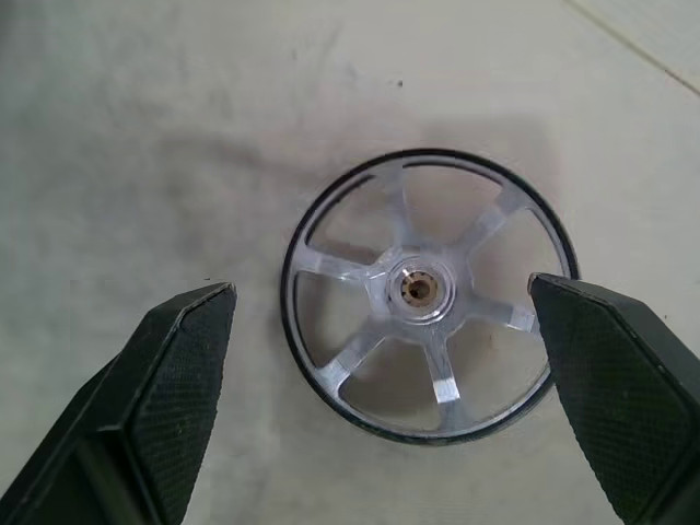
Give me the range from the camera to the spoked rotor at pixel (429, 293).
About 0.13 m.
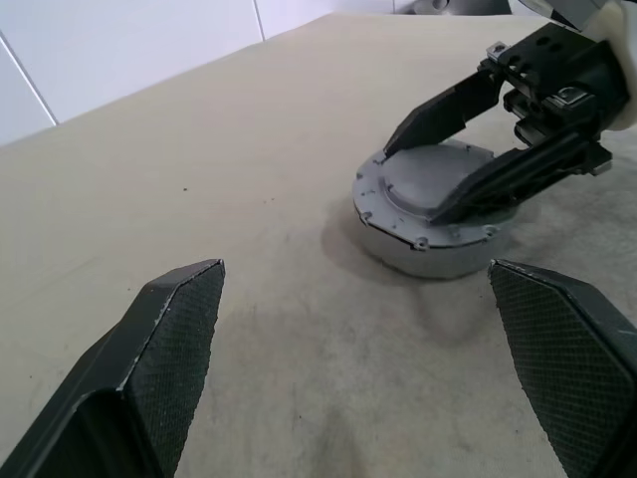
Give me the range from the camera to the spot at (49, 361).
About 0.21 m.
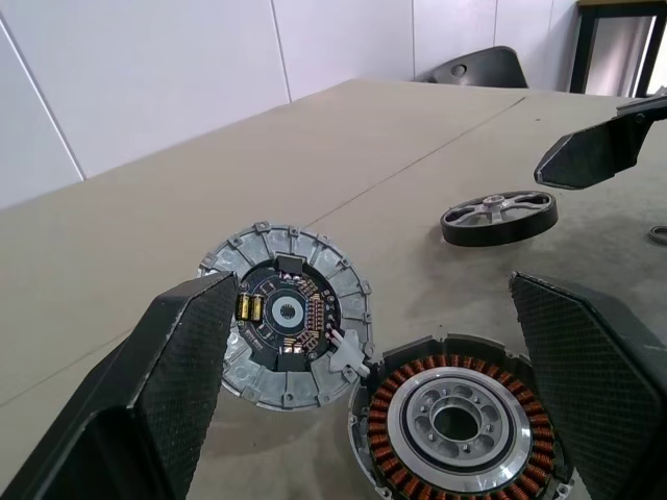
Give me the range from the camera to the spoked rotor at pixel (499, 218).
About 0.24 m.
